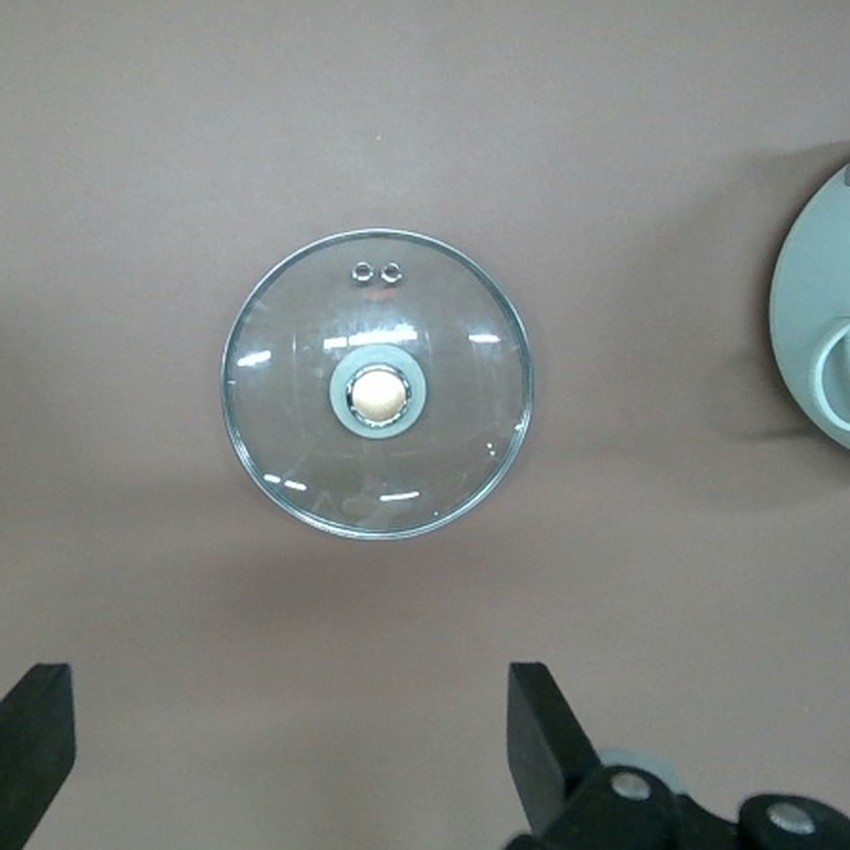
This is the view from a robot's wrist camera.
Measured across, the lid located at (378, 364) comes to 23.8 centimeters.
